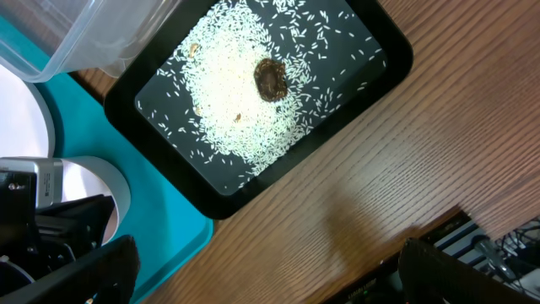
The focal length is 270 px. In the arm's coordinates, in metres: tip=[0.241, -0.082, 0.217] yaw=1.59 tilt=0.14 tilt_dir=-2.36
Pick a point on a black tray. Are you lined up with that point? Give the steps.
Black tray: pixel (218, 203)
Going straight down, the gripper lands at: (288, 118)
Offset right in the image ≈ -0.084 m
Offset up in the image ≈ -0.106 m
Image right, in the arm's axes = (cos(yaw), sin(yaw)) = (cos(1.59), sin(1.59)) = (-0.019, 1.000)
Image up, in the arm's axes = (-sin(yaw), cos(yaw)) = (-1.000, -0.019)
Move = offset right * image right + offset up * image up = -0.084 * (-0.019, 1.000) + (-0.106) * (-1.000, -0.019) = (0.108, -0.082) m
Target = tip + move = (0.241, -0.082) + (0.108, -0.082) = (0.349, -0.164) m
Distance to move = sqrt(0.108^2 + (-0.082)^2) = 0.136 m
Lined up (within 0.02 m)? 0.136 >= 0.02, so no
